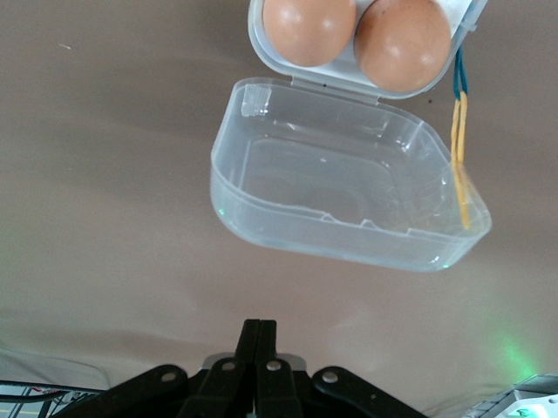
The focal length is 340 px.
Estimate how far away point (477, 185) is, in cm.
26.5
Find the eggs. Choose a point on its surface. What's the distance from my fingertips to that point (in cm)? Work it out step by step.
Where the fingertips would meet: pixel (260, 340), depth ≈ 16.4 cm
Eggs: pixel (309, 30), depth ≈ 14.4 cm
Forward = object depth − fingertip depth = 14.4 − 16.4 = -2.0 cm
Right of the fingertips ≈ 2.2 cm
Down from the fingertips ≈ -14.0 cm
Total distance = √(forward² + right² + down²) = √((-2.0)² + 2.2² + (-14.0)²) = 14.3 cm
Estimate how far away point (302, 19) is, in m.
0.14
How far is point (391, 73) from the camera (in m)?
0.16
